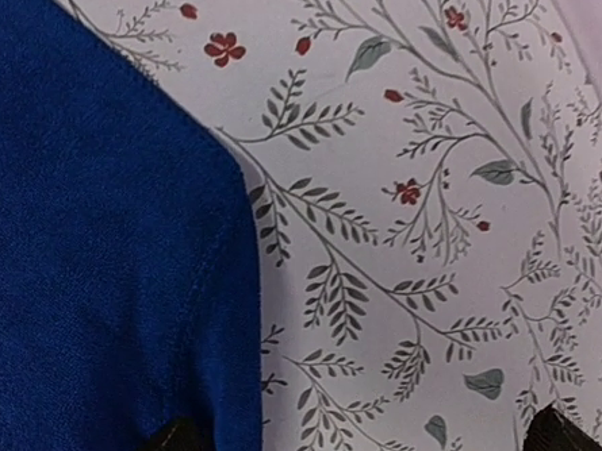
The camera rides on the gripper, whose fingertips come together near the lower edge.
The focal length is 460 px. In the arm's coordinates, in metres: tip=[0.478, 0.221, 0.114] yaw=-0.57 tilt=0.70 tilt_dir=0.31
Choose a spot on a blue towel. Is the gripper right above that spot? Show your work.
Blue towel: pixel (92, 276)
Going straight down, the gripper lands at: (251, 352)
Error right in the picture ≈ -0.062 m
Error up in the picture ≈ 0.032 m
Picture right, in the arm's axes = (cos(yaw), sin(yaw)) = (cos(-0.57), sin(-0.57)) = (0.842, -0.540)
Picture up, in the arm's axes = (-sin(yaw), cos(yaw)) = (0.540, 0.842)
Move = error right × picture right + error up × picture up = -0.062 × (0.842, -0.540) + 0.032 × (0.540, 0.842) = (-0.035, 0.060) m
Goal = tip + move = (0.478, 0.221) + (-0.035, 0.060) = (0.443, 0.281) m
Distance to move = √((-0.035)² + 0.060²) = 0.069 m
Lined up (within 0.02 m)? 0.069 ≥ 0.02, so no
